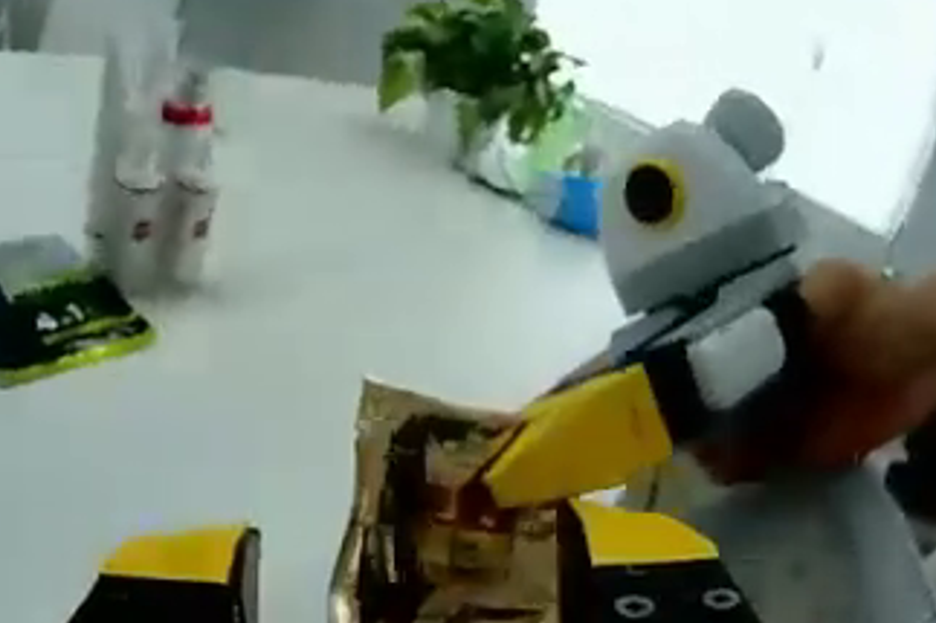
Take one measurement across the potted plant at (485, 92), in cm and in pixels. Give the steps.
Actual span ≈ 35.5 cm
Edge pixels: (413, 10), (527, 141)
Span in pixels = √((527 − 413)² + (141 − 10)²) = 174 px
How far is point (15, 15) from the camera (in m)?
2.46
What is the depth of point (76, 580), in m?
0.20
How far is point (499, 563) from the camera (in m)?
0.13
